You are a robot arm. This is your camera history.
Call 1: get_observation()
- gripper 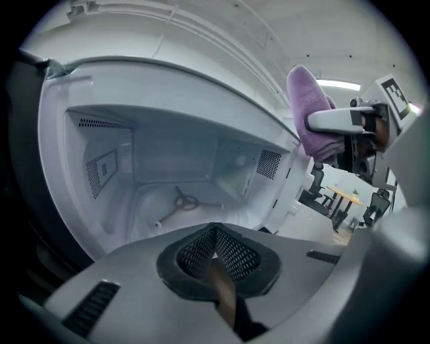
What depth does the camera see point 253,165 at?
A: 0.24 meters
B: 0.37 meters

A

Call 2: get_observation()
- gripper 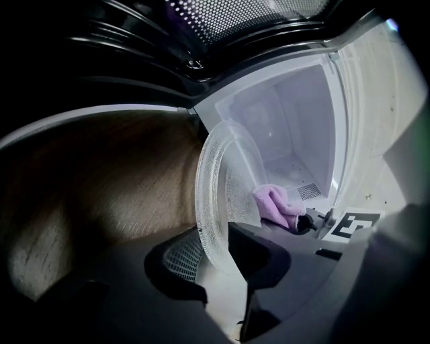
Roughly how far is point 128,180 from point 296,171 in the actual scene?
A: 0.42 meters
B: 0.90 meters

A

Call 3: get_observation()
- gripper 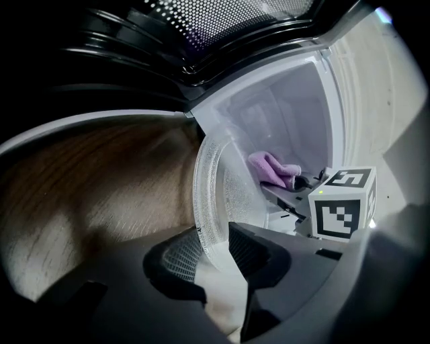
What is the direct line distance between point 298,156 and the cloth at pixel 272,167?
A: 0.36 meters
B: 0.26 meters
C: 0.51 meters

B

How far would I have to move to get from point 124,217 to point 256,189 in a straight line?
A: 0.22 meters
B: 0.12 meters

A

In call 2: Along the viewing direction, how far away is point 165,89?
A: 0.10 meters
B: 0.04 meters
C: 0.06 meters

C

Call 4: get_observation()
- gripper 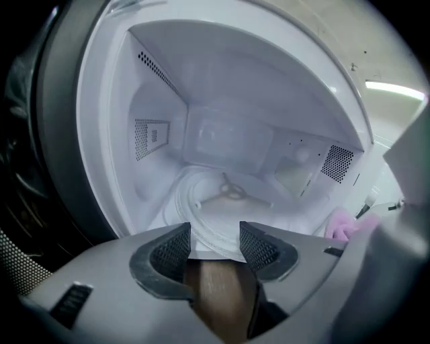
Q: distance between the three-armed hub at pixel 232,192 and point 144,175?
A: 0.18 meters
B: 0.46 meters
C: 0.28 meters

A

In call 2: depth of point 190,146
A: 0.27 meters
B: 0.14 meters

B

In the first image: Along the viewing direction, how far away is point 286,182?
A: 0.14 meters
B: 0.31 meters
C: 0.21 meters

C

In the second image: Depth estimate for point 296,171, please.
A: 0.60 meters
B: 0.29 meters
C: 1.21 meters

B

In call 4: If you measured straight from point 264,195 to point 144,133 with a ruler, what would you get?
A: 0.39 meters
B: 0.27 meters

B

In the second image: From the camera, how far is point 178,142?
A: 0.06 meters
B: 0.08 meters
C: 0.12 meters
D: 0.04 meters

C

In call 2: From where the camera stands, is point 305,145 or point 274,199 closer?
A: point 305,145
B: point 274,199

B

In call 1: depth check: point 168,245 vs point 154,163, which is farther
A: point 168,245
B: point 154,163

B

